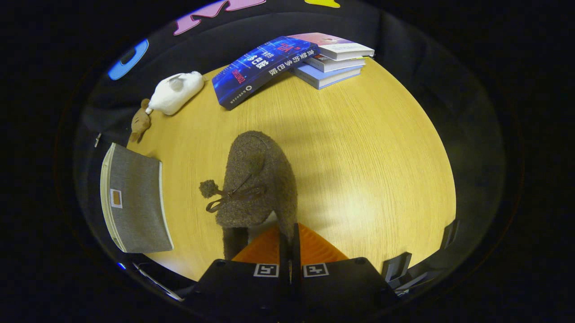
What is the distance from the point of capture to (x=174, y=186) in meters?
0.265

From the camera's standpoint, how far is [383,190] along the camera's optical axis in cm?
19.9

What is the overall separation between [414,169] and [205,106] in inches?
20.30

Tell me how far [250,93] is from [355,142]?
24.7 cm

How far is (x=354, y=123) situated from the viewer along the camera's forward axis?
23.8cm

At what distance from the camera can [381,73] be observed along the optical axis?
0.892ft

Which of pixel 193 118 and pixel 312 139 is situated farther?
pixel 193 118

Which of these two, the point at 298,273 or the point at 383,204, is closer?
the point at 298,273

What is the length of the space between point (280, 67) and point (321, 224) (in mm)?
351

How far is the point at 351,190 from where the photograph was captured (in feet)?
0.690

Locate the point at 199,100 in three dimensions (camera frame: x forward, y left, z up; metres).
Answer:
(0.338, 0.280, 0.233)

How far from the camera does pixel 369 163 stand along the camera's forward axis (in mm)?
215

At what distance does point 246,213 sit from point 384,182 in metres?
0.207

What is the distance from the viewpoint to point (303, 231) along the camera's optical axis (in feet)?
0.402

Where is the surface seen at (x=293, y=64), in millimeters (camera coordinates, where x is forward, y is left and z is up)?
(246, -3, 258)

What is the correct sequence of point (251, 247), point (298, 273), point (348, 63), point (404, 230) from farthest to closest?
point (348, 63) → point (404, 230) → point (251, 247) → point (298, 273)

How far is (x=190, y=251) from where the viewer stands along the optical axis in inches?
8.52
